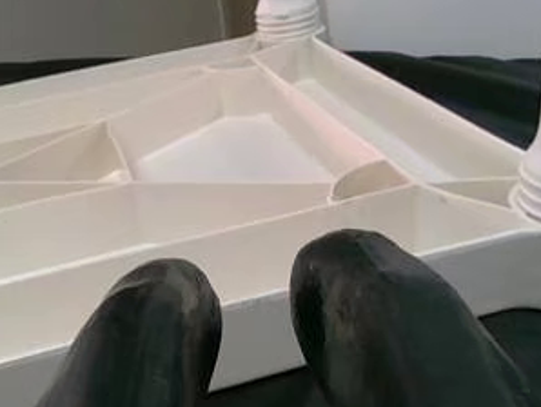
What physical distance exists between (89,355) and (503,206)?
0.220m

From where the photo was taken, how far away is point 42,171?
366 mm

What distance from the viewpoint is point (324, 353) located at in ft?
0.285

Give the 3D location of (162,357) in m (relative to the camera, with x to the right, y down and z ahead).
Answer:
(-0.010, 0.015, 0.070)

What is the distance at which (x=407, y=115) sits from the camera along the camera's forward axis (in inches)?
14.16

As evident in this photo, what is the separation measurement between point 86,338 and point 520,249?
0.641 ft

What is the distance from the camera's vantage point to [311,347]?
9.3 cm

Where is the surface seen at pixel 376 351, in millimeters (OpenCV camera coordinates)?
(10, 14, 73)

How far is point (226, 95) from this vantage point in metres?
0.460

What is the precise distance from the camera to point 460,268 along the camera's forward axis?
0.791 feet

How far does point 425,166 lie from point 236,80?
16.0 centimetres

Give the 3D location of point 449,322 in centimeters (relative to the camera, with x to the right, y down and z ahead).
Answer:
(1.7, 1.2, 7.4)

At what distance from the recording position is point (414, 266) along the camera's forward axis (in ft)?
0.282

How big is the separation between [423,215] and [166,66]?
0.850ft

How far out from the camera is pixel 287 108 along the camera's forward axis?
1.382 ft

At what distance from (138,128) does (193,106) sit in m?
0.044

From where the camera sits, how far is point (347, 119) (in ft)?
1.390
